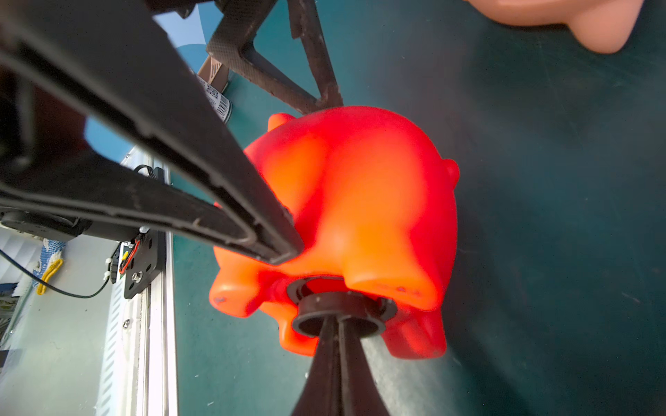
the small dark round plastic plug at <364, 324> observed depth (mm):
94
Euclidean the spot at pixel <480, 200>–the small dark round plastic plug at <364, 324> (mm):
101
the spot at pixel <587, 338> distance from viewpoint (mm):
101
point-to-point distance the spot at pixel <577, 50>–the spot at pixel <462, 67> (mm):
63
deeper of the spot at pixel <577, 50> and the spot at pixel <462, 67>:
spot at pixel <462, 67>
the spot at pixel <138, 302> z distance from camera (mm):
294
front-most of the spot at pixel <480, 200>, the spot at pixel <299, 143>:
spot at pixel <299, 143>
